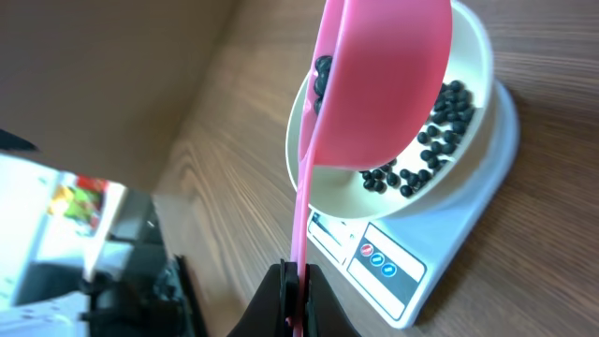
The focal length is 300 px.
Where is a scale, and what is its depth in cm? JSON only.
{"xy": [391, 254], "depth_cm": 25.8}
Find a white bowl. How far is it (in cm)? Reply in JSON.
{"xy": [342, 200], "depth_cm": 25.4}
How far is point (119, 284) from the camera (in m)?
0.483
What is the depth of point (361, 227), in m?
0.289
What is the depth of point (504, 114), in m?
0.217
